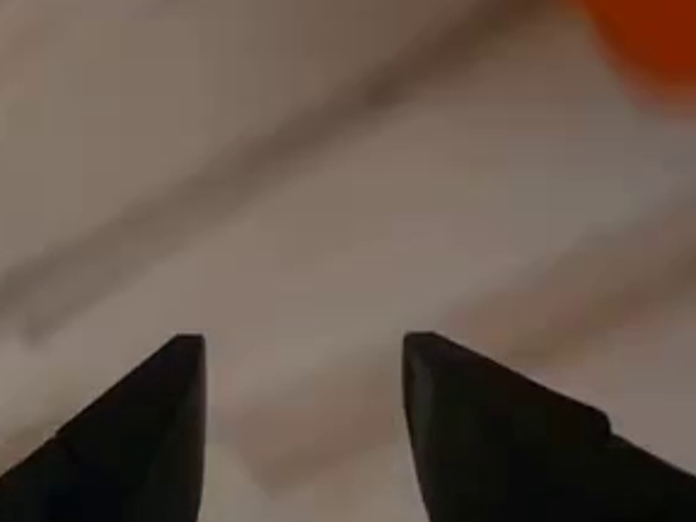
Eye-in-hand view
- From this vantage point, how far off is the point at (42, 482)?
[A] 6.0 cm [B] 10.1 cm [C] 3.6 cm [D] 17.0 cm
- A
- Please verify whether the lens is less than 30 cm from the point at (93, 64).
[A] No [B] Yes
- B
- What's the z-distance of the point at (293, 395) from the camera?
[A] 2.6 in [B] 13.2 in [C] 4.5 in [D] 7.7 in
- D
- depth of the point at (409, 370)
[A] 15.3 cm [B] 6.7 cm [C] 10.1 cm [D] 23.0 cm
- C
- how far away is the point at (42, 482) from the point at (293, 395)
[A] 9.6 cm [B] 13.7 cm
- B
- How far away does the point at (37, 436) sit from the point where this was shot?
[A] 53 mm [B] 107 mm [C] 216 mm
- C
